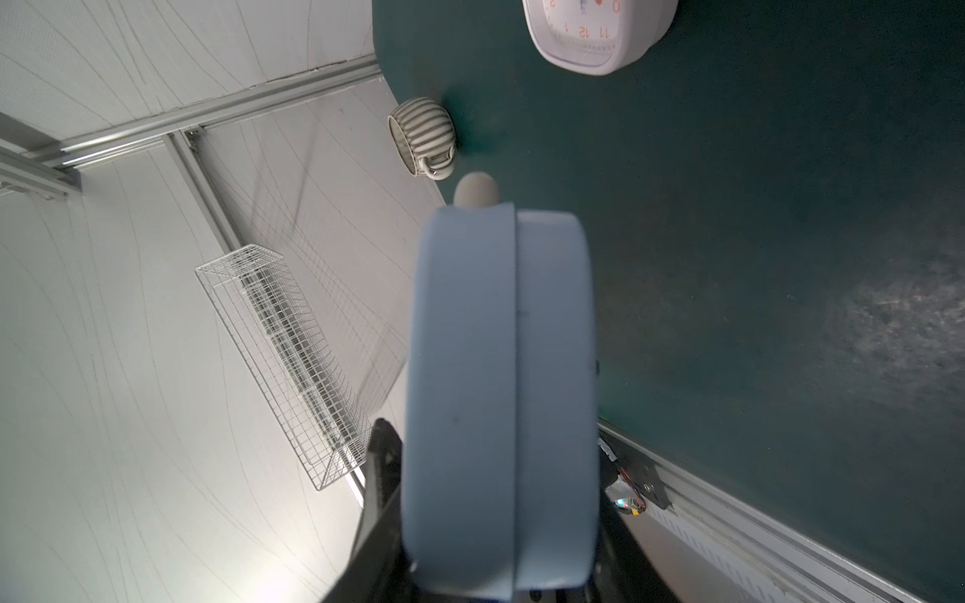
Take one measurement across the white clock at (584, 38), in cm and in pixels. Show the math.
True span ≈ 8.1 cm
Edge pixels: (532, 38), (661, 38)
Span in the image = 661 − 532 = 129 px
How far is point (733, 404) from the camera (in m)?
0.263
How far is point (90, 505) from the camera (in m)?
0.563
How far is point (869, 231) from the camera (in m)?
0.152
